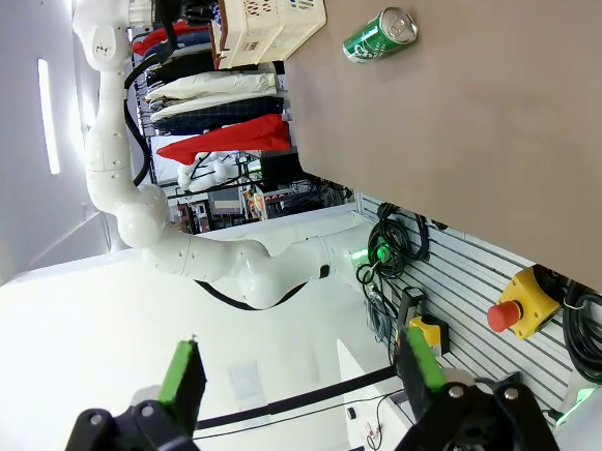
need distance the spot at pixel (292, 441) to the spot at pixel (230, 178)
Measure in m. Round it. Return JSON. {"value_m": 2.2}
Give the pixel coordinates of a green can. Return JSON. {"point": [380, 35]}
